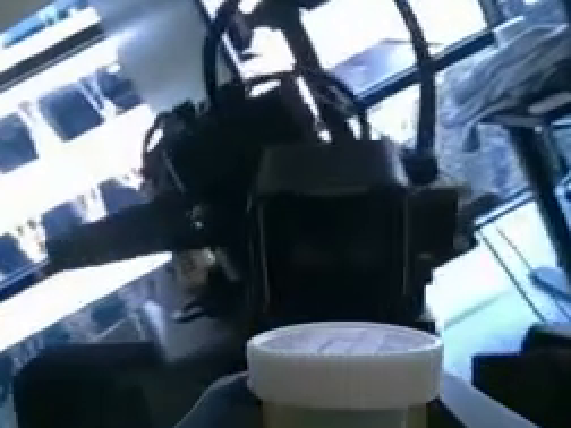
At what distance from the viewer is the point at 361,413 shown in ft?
0.334

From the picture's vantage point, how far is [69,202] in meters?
3.232

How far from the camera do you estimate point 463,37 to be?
10.749 ft

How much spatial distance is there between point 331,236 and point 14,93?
3.141 metres

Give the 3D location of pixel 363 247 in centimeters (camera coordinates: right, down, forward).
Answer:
(2.4, 1.1, 22.6)

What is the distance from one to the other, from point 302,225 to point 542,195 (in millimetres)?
2452

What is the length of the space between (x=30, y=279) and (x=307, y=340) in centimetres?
335.7

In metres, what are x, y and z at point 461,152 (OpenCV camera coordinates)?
(0.674, -0.230, 2.855)

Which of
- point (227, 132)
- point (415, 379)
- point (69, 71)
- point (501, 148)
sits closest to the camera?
point (415, 379)

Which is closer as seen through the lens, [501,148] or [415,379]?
[415,379]

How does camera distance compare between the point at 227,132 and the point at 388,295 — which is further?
the point at 227,132

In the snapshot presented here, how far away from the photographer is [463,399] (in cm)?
9.3

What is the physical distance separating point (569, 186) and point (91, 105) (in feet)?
7.405

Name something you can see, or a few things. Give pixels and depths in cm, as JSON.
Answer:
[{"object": "white cap", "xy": [345, 367], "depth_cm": 10.1}]

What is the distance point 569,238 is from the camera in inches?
101.94

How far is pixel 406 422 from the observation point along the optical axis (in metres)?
0.102

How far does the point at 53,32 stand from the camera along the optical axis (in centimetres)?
307.0

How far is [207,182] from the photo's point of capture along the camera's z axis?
0.955 ft
